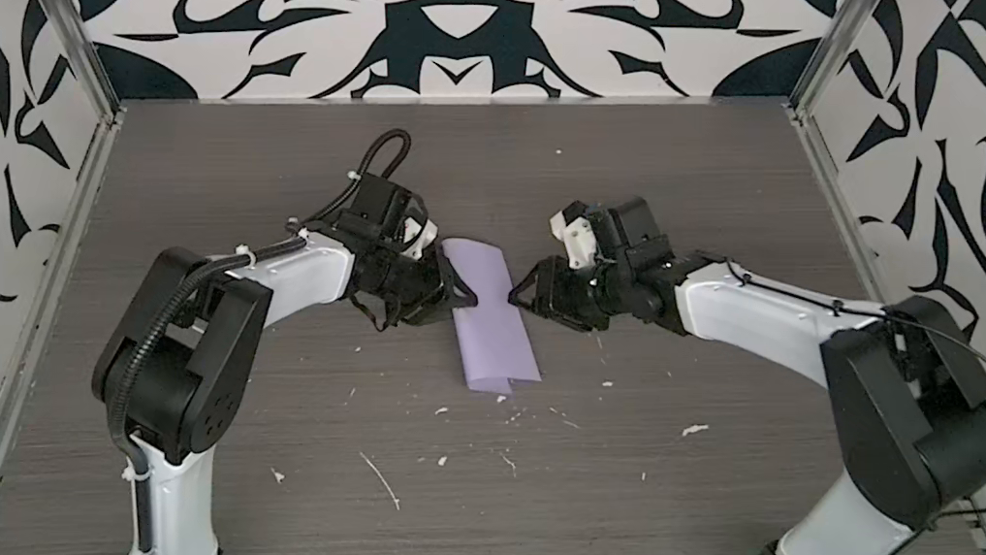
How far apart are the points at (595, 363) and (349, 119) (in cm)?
59.6
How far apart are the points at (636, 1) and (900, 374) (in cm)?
74.5
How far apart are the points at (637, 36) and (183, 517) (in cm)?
95.0
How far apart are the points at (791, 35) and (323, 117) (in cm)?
78.7
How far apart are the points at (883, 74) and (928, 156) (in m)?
0.155
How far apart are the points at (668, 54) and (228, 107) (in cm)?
75.3
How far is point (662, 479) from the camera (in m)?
0.855
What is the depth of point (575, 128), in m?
1.275
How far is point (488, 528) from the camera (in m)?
0.822
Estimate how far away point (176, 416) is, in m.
0.505
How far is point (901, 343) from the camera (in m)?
0.529
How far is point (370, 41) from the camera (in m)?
1.196
